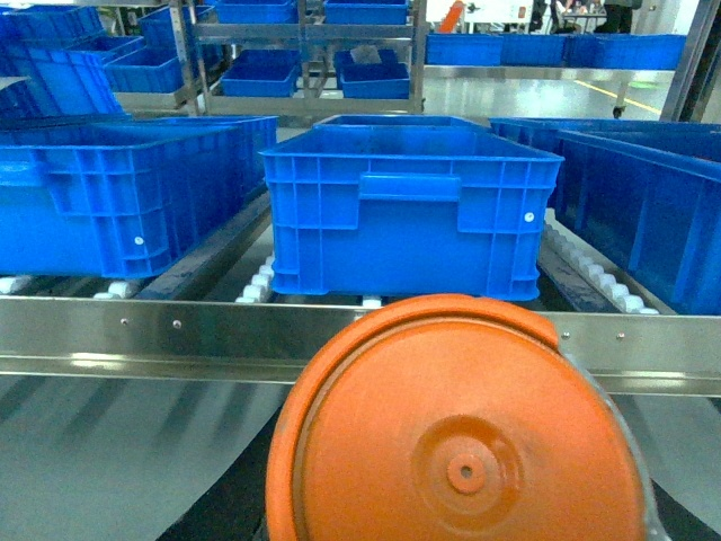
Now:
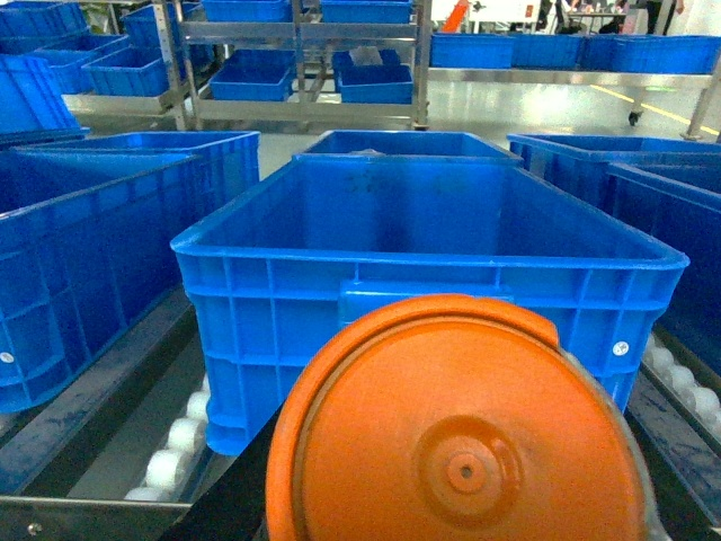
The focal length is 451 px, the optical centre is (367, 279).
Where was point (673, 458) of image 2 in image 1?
[568, 293]
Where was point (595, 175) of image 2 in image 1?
[548, 140]
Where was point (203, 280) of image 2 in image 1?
[276, 174]
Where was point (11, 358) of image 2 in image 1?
[142, 241]
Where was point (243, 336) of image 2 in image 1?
[300, 210]
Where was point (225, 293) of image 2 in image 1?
[291, 180]
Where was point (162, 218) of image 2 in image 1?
[217, 169]
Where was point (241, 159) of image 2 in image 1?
[264, 138]
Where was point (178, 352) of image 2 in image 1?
[236, 259]
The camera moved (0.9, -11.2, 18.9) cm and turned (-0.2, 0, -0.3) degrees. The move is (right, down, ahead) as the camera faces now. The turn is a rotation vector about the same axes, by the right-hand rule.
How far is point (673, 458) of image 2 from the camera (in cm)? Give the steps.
Match in image 1: (568, 293)
Lens distortion: small
With the camera's turn undone = (568, 293) rotated by (0.2, 0, 0.3) degrees = (568, 292)
Parallax in y = 292 - 458 = -166 px
Pixels from centre = 292 - 279 = 13 px
Depth = (focal length * move down - pixels from centre * move ahead) / parallax = (451 * (-11.2) - 13 * 18.9) / (-166) = (-5051.2 - 245.7) / (-166) = -5296.9 / (-166) = 31.9 cm
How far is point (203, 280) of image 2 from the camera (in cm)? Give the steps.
Match in image 1: (276, 174)
Lens distortion: small
With the camera's turn undone = (276, 174) rotated by (0.2, 0, 0.3) degrees = (276, 172)
Parallax in y = 172 - 280 = -108 px
Pixels from centre = 172 - 279 = -107 px
Depth = (focal length * move down - pixels from centre * move ahead) / parallax = (451 * (-11.2) - (-107) * 18.9) / (-108) = (-5051.2 - (-2022.3)) / (-108) = -3028.9 / (-108) = 28.0 cm
